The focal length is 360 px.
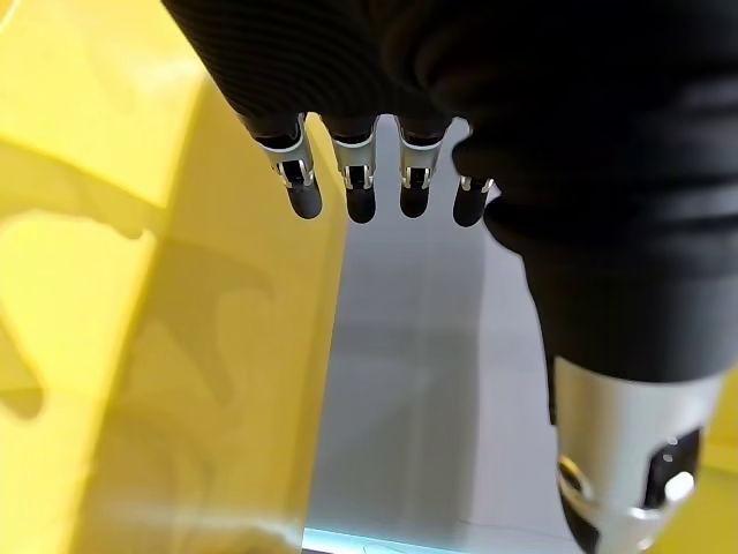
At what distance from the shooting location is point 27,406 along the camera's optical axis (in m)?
0.137

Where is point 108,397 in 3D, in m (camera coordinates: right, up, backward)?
(-0.125, -0.047, -0.169)

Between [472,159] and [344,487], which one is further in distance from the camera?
[344,487]

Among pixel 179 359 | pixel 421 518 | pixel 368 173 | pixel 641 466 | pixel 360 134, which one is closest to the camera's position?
pixel 641 466

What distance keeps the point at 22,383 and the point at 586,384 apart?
0.604ft

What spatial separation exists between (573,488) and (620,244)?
4.8 centimetres

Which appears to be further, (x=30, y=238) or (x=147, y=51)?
(x=147, y=51)

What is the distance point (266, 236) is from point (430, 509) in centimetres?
58.1

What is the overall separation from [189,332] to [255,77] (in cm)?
17.7

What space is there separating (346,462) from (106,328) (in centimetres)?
58.7

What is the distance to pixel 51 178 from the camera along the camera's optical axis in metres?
0.139

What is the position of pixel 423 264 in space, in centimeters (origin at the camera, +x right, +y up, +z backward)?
(10.0, 7.0, -76.9)

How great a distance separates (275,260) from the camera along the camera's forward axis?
0.308 m

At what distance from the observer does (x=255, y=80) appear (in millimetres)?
80

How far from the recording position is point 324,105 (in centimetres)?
8.6

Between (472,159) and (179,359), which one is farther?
(179,359)

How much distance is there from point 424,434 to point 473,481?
0.376 ft

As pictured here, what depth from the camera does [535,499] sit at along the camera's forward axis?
63.7 centimetres

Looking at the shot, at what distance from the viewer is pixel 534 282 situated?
0.063m

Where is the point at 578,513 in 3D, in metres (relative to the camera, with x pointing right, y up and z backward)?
(0.039, -0.042, -0.071)

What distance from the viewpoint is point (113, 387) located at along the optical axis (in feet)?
0.562

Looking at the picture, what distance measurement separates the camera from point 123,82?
0.165 metres

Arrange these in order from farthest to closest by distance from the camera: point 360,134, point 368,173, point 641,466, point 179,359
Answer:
1. point 179,359
2. point 368,173
3. point 360,134
4. point 641,466
